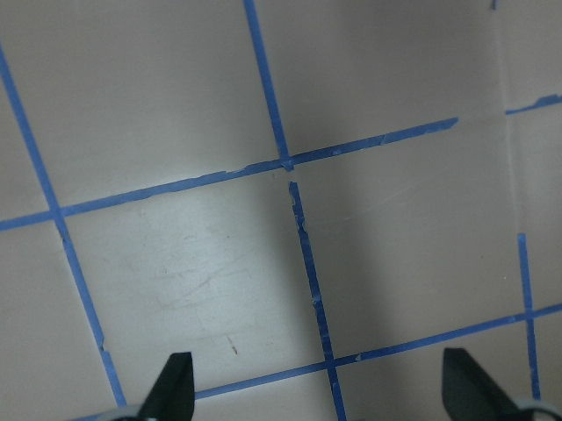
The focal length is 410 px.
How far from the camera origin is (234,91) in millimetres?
410

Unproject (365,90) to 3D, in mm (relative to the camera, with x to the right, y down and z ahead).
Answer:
(83, -122, 415)

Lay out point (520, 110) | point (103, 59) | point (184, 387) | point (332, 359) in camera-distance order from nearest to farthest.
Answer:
1. point (184, 387)
2. point (103, 59)
3. point (520, 110)
4. point (332, 359)

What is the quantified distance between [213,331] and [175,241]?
113mm

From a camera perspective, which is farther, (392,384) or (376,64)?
(392,384)

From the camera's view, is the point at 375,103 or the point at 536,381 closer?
the point at 375,103

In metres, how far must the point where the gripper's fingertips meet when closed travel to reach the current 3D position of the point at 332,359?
0.340

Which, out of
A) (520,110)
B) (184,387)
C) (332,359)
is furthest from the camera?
(332,359)

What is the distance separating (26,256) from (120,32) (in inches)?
10.08

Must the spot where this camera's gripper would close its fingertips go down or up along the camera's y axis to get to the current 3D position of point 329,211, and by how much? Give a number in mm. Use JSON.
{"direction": "up", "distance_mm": 56}

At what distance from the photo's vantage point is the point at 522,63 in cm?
41.6

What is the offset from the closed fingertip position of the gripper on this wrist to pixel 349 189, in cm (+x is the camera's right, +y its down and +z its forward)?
(5.8, -8.1, 27.5)

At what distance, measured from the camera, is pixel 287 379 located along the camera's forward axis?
0.480 m

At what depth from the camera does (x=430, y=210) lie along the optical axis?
445 mm

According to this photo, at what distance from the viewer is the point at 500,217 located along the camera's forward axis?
450 millimetres

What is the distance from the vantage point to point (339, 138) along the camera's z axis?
1.390 ft

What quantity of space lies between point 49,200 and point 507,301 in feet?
1.711

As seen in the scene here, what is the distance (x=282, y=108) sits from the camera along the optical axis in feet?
1.362

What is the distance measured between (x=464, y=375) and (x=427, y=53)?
1.191 feet

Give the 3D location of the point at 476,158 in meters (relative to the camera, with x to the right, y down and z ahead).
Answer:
(0.205, -0.055, 0.434)

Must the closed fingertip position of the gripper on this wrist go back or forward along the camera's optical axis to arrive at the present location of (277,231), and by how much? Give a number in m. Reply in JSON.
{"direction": "forward", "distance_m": 0.281}

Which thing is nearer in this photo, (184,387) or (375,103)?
(184,387)

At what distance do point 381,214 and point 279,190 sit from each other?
0.114 meters

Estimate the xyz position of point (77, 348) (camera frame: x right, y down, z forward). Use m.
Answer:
(-0.236, 0.158, 0.461)

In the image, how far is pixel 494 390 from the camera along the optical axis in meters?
0.114

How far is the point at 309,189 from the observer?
1.423 ft

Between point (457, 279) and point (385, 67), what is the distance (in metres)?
0.249
